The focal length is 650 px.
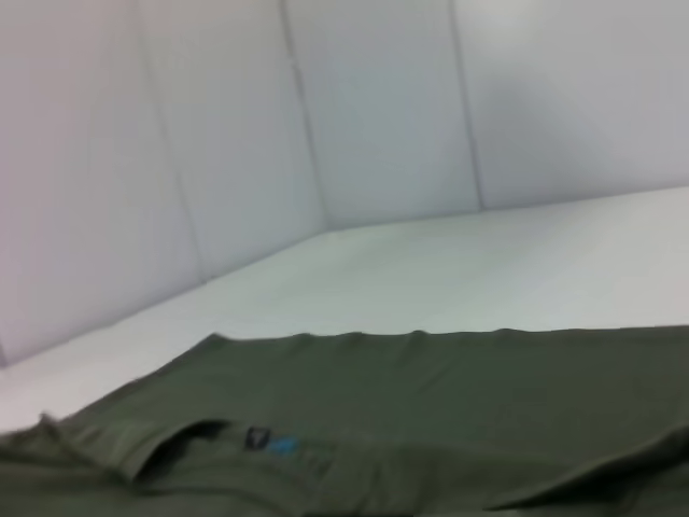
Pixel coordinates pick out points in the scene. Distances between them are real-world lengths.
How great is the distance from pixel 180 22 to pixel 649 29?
799 mm

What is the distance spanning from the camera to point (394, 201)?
4.533ft

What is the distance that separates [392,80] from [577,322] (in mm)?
846

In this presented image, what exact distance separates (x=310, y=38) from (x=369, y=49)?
0.15 meters

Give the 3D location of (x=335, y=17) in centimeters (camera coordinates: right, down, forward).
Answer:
(-3.1, -49.5, 133.5)

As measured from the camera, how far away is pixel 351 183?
143.4 centimetres

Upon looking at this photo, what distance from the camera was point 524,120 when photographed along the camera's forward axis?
1.17 meters

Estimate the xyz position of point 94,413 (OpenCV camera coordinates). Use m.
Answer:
(-0.237, 0.141, 0.610)

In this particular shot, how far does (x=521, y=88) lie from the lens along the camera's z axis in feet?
3.80

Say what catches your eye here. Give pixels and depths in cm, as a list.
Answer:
- shirt (432, 399): 47.4 cm

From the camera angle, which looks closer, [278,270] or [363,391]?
[363,391]

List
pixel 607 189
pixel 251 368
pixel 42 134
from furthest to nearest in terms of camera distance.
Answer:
pixel 607 189
pixel 42 134
pixel 251 368

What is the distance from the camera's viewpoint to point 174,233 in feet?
3.85

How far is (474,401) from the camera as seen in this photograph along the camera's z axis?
1.486 feet

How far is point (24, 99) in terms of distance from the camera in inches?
38.05

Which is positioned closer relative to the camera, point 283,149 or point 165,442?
point 165,442

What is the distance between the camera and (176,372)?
0.69 m

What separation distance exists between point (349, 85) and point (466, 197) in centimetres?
34.2
